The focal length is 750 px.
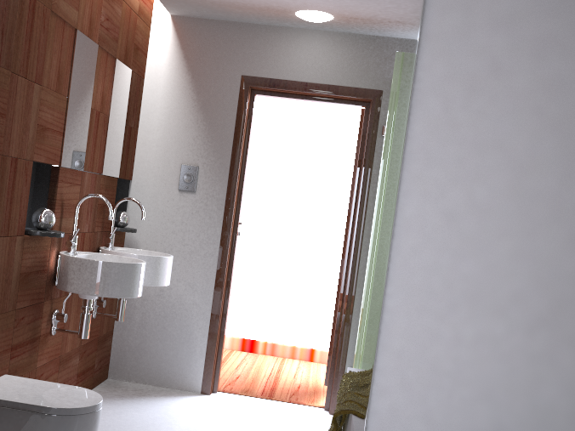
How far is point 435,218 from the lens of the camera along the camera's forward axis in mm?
2133

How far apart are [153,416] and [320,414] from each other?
483 millimetres

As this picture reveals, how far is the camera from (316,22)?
2135mm

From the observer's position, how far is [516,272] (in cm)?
212

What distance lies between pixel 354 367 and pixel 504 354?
0.42m

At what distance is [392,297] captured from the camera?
2140 millimetres

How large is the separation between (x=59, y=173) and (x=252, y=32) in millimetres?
692

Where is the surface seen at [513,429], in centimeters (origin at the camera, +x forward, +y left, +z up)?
(212, -63, -60)

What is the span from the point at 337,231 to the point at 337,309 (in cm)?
22

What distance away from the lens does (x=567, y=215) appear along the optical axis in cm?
211

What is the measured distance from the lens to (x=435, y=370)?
6.99 feet

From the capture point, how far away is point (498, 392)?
212 cm

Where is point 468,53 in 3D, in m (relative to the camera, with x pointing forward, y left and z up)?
(2.13, -0.50, 0.45)

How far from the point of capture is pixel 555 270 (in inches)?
83.2

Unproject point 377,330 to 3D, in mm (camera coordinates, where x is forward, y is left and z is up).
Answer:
(2119, -250, -321)

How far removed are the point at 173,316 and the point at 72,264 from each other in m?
0.33

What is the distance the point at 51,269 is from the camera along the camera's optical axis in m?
2.18

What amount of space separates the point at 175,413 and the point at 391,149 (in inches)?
38.3
